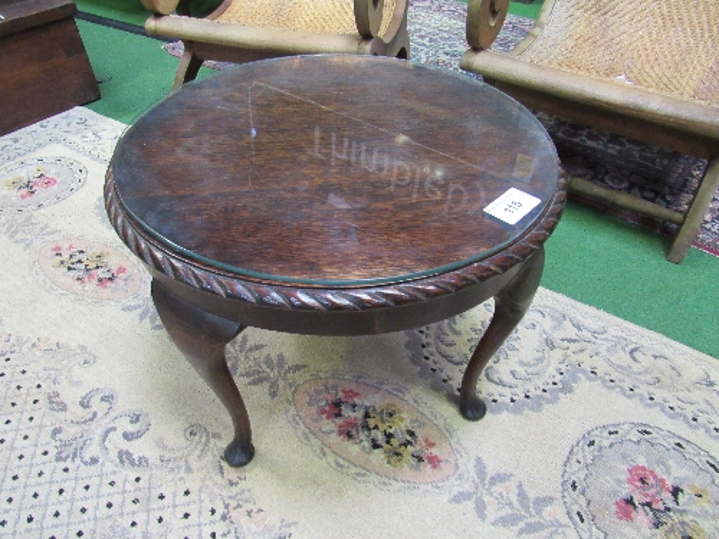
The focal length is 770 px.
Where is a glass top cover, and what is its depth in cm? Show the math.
Position in the image: (335, 173)
Opposite edges: (111, 168), (555, 168)
Apparent size = 555 - 111 = 444 px
True size ≈ 60.9 cm
Depth = focal length × true size / apparent size = 770 × 60.9 / 444 = 105.6 cm
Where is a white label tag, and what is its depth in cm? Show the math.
Position in the image: (512, 206)
Opposite edges: (485, 212), (538, 199)
Apparent size = √((538 - 485)² + (212 - 199)²) = 55 px
True size ≈ 7.1 cm
Depth = focal length × true size / apparent size = 770 × 7.1 / 55 = 99.4 cm
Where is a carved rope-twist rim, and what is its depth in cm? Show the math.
Position in the image: (325, 295)
Opposite edges: (118, 235), (528, 256)
Apparent size = √((528 - 118)² + (256 - 235)²) = 411 px
True size ≈ 48.5 cm
Depth = focal length × true size / apparent size = 770 × 48.5 / 411 = 90.9 cm
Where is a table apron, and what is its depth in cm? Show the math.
Position in the image: (341, 316)
Opposite edges: (166, 288), (516, 273)
Apparent size = √((516 - 166)² + (288 - 273)²) = 350 px
True size ≈ 43.2 cm
Depth = focal length × true size / apparent size = 770 × 43.2 / 350 = 95.0 cm
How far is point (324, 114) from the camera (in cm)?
119.1
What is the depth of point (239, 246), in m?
0.939
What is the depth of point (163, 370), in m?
1.377
